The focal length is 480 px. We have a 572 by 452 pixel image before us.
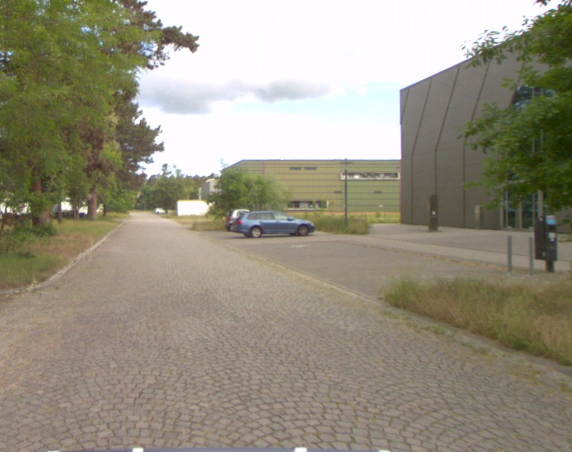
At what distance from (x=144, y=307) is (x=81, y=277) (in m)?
4.20

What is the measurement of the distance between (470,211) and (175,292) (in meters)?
26.3

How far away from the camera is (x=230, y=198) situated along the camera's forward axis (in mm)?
38015

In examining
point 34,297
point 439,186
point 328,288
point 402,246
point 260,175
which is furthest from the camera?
point 260,175

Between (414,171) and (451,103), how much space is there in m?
5.65

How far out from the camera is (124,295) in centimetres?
894

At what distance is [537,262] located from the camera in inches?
538

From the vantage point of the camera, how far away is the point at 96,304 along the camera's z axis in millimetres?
8059

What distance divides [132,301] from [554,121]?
6.59 m

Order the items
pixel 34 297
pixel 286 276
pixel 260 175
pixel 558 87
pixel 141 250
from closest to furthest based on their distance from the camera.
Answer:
1. pixel 558 87
2. pixel 34 297
3. pixel 286 276
4. pixel 141 250
5. pixel 260 175

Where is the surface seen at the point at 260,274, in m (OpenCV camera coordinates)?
(-0.80, 1.29, 13.22)

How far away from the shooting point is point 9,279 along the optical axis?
29.6 ft

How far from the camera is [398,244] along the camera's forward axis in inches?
924

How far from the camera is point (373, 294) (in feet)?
36.8

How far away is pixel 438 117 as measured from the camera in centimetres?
3532

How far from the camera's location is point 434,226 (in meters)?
29.7

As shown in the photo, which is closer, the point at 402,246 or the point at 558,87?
the point at 558,87

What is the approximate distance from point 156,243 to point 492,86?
20.4 meters

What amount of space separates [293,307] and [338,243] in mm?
15293

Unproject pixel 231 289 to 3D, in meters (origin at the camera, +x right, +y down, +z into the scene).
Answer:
(-1.23, 1.35, 10.41)

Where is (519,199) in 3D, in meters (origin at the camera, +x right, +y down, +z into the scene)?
(3.24, -0.42, 8.54)

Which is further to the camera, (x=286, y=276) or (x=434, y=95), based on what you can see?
(x=434, y=95)

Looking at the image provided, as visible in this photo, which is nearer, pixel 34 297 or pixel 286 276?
pixel 34 297
